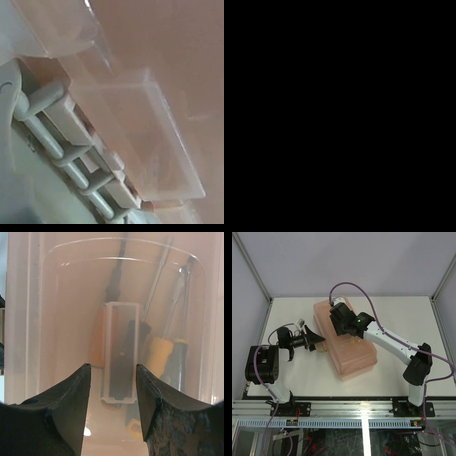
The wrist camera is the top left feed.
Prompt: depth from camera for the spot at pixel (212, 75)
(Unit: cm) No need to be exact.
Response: roughly 13 cm

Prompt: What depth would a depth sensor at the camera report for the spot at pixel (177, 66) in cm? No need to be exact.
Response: roughly 13 cm

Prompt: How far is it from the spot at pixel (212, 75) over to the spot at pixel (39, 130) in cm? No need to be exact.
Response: roughly 5 cm

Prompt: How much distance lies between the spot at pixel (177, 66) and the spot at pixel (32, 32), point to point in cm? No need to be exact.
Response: roughly 4 cm

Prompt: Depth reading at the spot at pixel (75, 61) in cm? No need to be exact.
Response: roughly 13 cm

